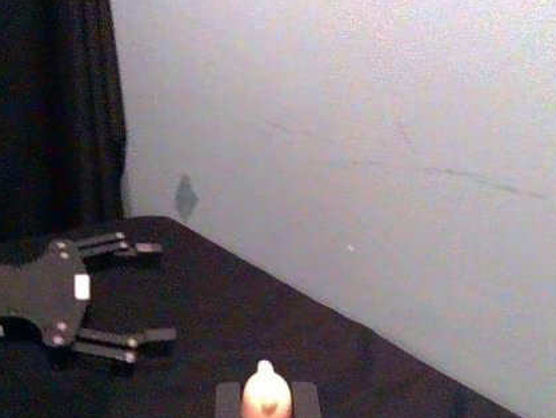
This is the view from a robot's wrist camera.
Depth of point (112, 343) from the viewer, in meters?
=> 0.296 meters
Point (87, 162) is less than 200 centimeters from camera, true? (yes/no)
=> Yes
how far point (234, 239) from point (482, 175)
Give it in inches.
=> 14.6 inches
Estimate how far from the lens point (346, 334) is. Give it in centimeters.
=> 52.2 centimeters
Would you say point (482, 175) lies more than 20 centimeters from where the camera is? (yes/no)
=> Yes
